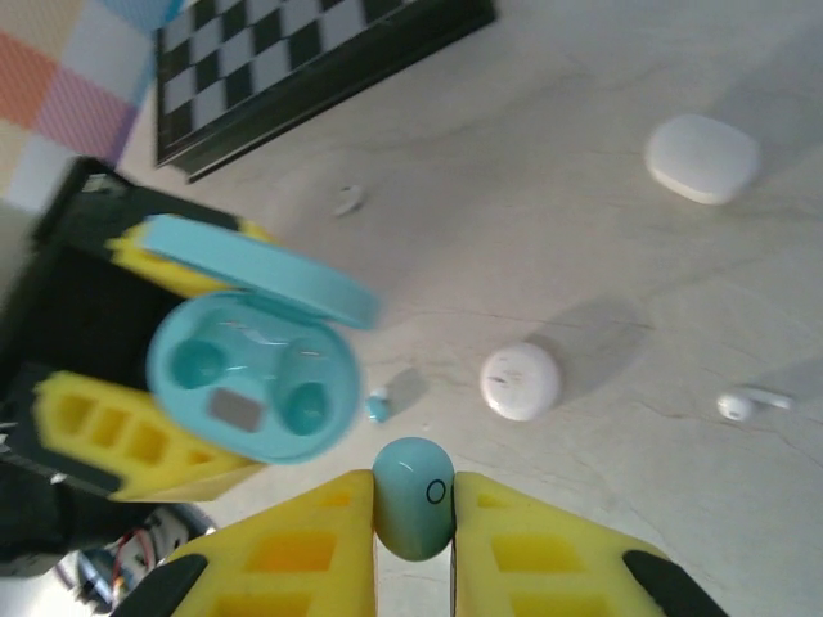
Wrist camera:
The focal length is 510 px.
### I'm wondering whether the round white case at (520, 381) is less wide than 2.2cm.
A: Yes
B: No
B

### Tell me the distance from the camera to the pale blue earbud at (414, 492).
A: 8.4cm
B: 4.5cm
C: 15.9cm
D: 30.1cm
A

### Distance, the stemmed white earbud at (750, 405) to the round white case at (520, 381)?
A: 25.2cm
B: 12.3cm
B

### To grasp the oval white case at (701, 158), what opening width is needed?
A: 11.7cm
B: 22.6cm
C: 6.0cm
C

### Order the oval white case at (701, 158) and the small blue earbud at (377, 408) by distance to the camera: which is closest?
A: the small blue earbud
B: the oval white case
B

